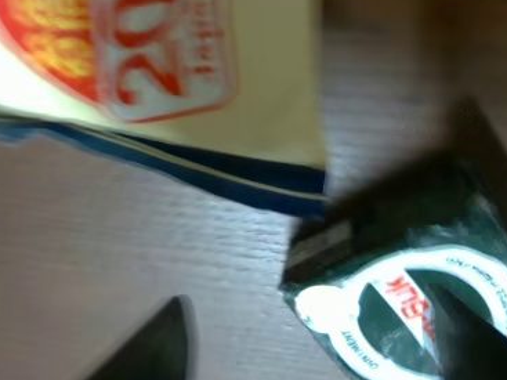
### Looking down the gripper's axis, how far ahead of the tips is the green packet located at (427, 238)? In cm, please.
2.7 centimetres

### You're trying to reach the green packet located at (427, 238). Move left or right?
right

